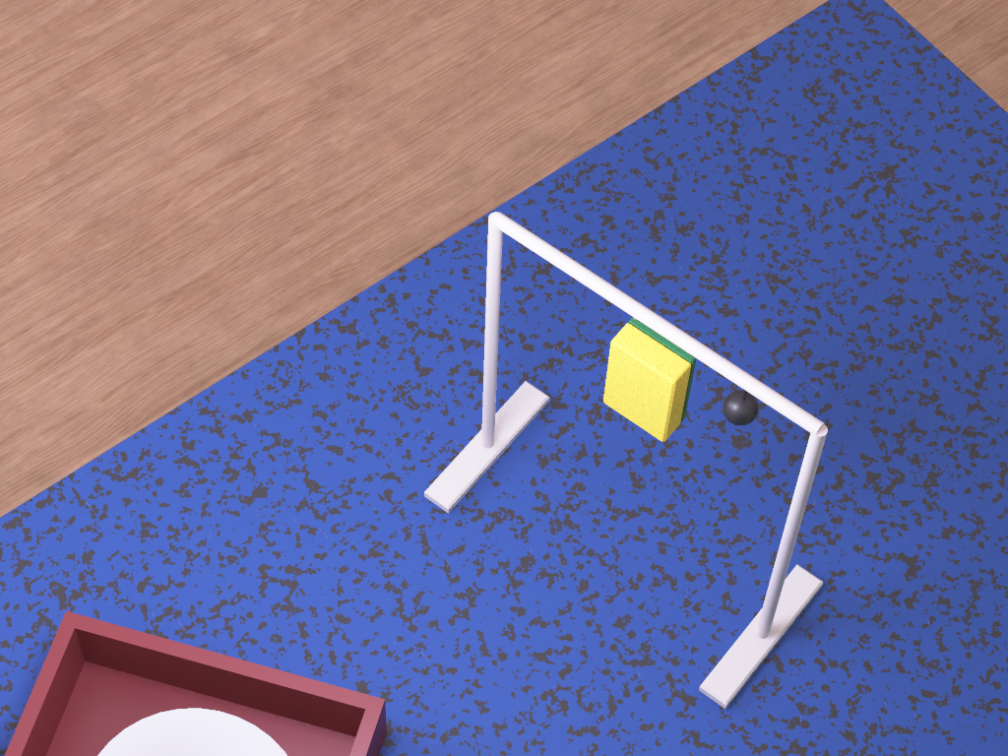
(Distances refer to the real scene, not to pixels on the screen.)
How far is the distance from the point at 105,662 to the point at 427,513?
335 millimetres

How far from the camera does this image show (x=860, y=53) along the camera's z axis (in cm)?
253.5

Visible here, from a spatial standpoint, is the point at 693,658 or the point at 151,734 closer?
the point at 151,734

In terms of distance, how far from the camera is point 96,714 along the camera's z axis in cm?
211.3

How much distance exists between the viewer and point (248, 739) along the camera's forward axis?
203.2 centimetres

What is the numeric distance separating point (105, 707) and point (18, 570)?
16.8 cm

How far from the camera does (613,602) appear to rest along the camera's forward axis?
218.6 cm

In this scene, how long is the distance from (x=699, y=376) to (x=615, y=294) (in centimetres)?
44.5

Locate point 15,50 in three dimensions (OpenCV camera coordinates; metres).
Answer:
(-0.703, -0.471, 3.346)

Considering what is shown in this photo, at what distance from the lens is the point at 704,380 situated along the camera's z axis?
7.595 ft

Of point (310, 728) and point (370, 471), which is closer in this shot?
point (310, 728)

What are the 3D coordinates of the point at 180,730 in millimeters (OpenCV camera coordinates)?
(-282, 307, 2025)

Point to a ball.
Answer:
[740, 409]

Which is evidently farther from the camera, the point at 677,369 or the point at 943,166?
the point at 943,166

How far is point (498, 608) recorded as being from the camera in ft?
7.15

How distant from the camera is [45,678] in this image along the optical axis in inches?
80.80

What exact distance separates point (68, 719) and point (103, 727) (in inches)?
1.33

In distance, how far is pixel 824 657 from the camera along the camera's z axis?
2.16m
